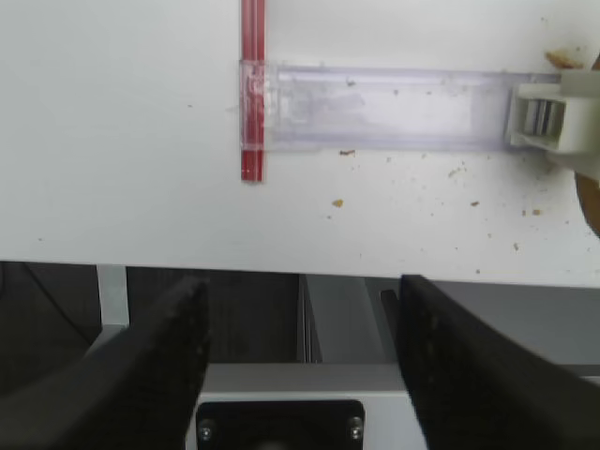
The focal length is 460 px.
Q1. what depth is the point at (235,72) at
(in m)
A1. 0.208m

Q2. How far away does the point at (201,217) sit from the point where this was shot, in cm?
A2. 22.9cm

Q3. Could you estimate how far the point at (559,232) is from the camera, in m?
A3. 0.230m

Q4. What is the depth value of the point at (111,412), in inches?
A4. 2.5in

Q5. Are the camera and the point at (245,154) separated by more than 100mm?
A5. yes

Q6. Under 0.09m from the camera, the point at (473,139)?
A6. no

